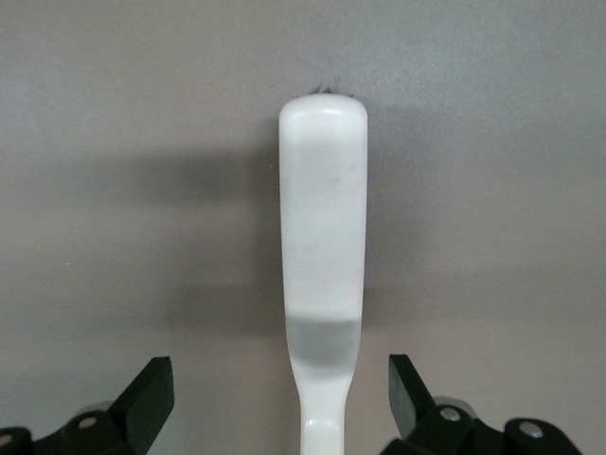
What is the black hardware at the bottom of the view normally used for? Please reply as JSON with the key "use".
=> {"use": "gripping and holding objects"}
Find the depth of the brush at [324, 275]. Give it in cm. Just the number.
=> 16.9
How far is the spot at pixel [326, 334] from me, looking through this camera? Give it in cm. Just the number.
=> 17.6
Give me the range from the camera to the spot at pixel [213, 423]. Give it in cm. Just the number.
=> 26.1
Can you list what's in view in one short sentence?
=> A white brush with dark bristles peeking out at the top lies on a plain grey surface, with two black gripper fingers below.
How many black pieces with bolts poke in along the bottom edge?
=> Two
